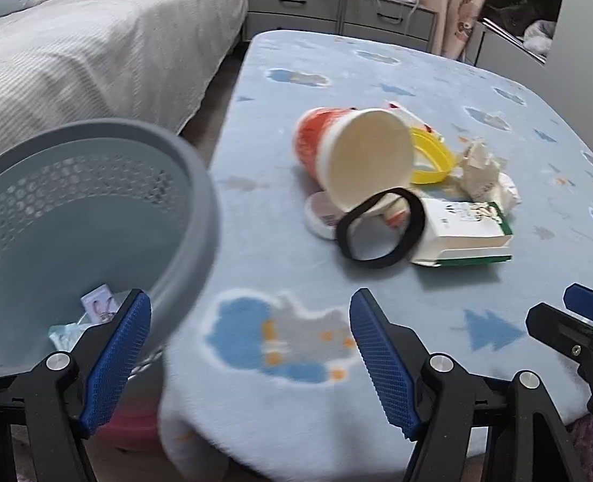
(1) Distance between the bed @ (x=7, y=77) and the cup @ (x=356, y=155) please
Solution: 428 mm
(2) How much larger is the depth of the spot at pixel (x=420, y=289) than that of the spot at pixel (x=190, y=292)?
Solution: 34 mm
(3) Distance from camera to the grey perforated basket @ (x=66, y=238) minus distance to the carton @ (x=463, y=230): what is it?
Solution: 110 mm
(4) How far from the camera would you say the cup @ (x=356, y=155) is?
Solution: 199 mm
